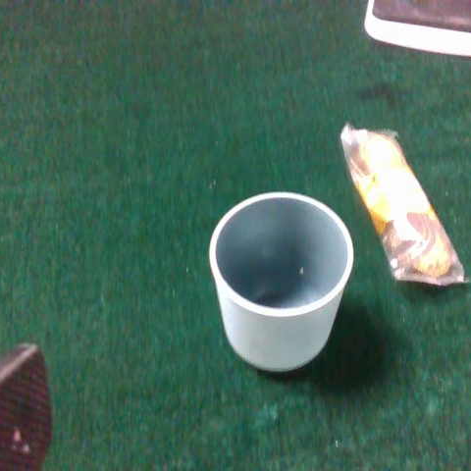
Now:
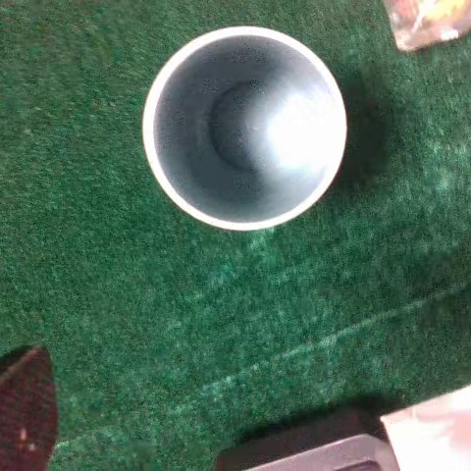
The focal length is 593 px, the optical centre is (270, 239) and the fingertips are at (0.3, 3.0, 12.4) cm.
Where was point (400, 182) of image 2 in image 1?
[394, 397]
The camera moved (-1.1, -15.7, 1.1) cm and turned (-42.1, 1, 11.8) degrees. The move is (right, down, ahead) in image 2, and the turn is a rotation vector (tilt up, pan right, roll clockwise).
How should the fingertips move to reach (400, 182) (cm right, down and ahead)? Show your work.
Same point in image 1: (394, 397)
Lens distortion: small
Without the rotation = (394, 397) rotated by (42.1, -1, -11.8) degrees = (378, -95)
Parallax in y = -95 − 182 = -277 px
Pixels from centre = -95 − 239 = -334 px
Depth = (focal length × move down − pixels from centre × move ahead) / parallax = (593 × (-15.7) − (-334) × 1.1) / (-277) = (-9310.1 − (-367.4)) / (-277) = -8942.7 / (-277) = 32.3 cm
Right of the camera = (x − centre x) × depth / focal length = (400 − 270) × 32.3 / 593 = 7.1 cm
Down from the camera = (y − centre y) × depth / focal length = (182 − 239) × 32.3 / 593 = -3.1 cm
From the fingertips = (right, down, depth) − fingertips = (7.1, -3.1, 32.3) − (0.3, 3.0, 12.4) = (6.8, -6.1, 19.9) cm
Is that point where the fingertips would close? no
